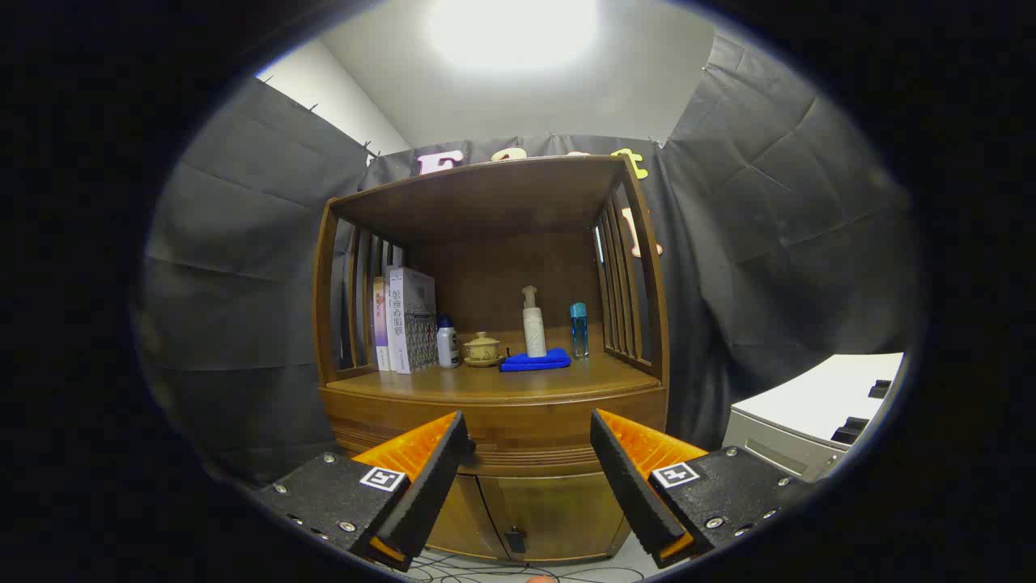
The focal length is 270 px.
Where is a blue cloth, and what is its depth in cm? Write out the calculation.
Pixel: (555, 361)
Edge pixels: (502, 363), (569, 357)
Size in pixels = √((569 - 502)² + (363 - 357)²) = 67 px
Actual size ≈ 13.1 cm
Distance from the camera = focal length × actual size / size in pixels = 270 × 13.1 / 67 = 52.8 cm
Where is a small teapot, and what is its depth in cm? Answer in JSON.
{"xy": [483, 346], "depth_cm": 54.8}
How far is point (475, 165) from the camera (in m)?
0.366
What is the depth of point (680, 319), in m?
1.017
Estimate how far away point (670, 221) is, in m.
1.088
